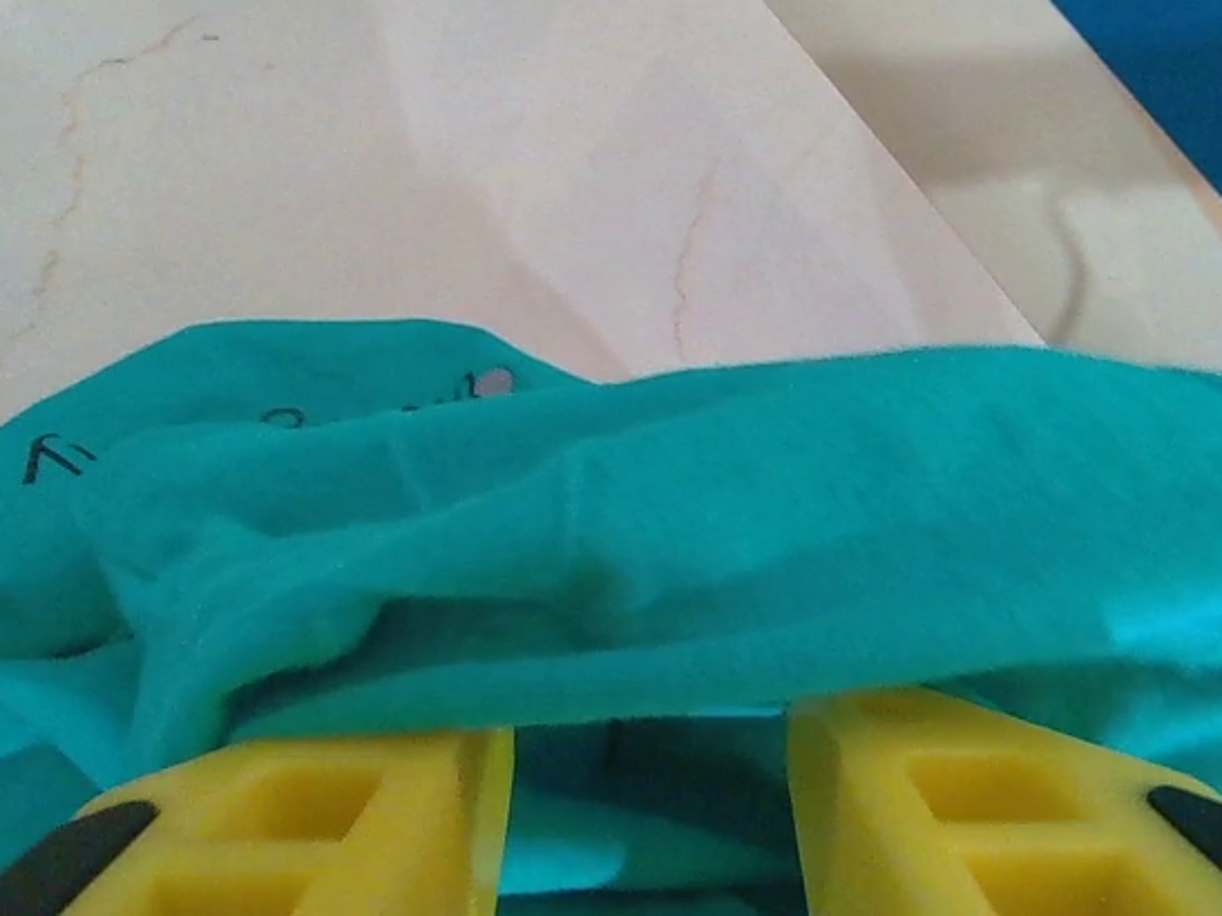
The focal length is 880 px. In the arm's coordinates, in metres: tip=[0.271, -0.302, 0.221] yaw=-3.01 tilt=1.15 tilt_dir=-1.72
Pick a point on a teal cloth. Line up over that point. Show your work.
Teal cloth: pixel (452, 597)
Spot straight below the gripper: (650, 705)
Offset right in the image ≈ -0.028 m
Offset up in the image ≈ 0.002 m
Image right, in the arm's axes = (cos(yaw), sin(yaw)) = (cos(-3.01), sin(-3.01)) = (-0.991, -0.131)
Image up, in the arm's axes = (-sin(yaw), cos(yaw)) = (0.131, -0.991)
Move = offset right × image right + offset up × image up = -0.028 × (-0.991, -0.131) + 0.002 × (0.131, -0.991) = (0.028, 0.002) m
New position = tip + move = (0.271, -0.302) + (0.028, 0.002) = (0.299, -0.300) m
Distance to move = √(0.028² + 0.002²) = 0.028 m
Lined up to begin with (within 0.02 m)? 0.028 ≥ 0.02, so no
